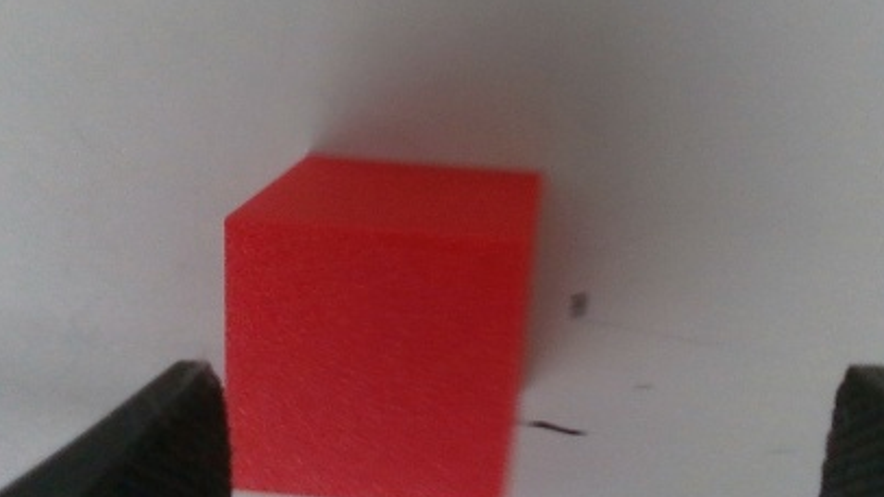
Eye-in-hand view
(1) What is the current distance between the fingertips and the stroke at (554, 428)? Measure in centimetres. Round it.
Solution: Close to 9 cm.
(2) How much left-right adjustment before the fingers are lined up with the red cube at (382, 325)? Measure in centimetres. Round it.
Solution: I'd say 2 cm to the left.
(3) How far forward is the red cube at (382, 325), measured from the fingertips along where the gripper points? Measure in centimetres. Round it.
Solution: Approximately 3 cm.
